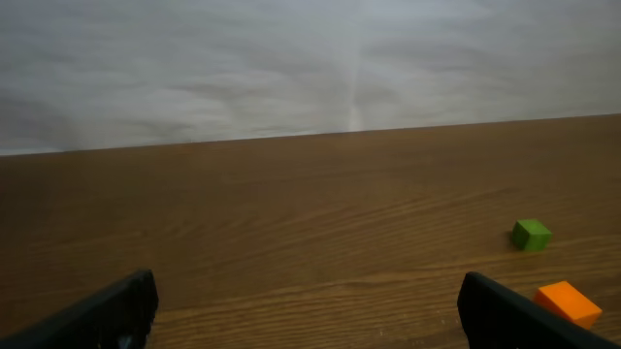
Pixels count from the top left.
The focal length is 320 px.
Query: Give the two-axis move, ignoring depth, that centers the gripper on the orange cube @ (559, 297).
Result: right by 7.2in and down by 4.1in
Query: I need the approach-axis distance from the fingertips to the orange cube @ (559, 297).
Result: about 3.8in
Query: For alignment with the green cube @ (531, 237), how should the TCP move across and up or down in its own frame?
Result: right by 9.9in and down by 5.8in
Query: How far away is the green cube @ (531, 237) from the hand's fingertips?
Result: about 14.5in
